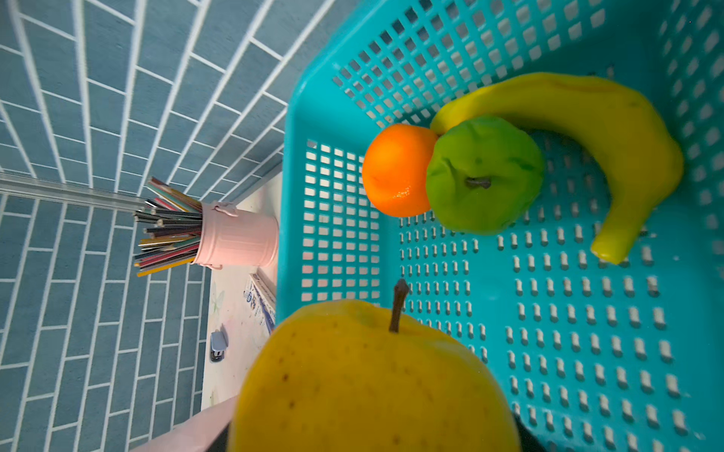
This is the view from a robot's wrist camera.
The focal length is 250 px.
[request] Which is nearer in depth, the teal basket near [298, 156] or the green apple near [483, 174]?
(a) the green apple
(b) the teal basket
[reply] a
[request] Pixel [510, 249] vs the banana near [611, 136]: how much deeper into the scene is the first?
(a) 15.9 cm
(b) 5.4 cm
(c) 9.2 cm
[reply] b
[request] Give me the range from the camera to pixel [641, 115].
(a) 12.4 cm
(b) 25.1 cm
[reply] a
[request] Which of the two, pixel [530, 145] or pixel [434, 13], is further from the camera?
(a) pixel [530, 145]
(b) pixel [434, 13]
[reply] b
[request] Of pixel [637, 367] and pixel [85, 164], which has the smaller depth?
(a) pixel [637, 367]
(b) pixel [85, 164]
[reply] a
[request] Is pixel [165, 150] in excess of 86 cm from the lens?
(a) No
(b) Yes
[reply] a
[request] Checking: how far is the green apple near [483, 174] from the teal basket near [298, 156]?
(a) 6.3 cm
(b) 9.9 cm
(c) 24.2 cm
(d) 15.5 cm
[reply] d
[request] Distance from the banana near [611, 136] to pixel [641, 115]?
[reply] 1.3 cm
